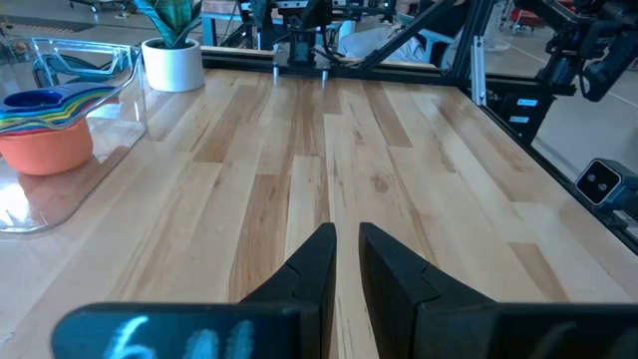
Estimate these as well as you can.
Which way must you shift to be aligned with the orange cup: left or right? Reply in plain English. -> Left, that's it.
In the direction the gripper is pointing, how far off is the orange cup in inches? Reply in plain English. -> Roughly 9.0 inches.
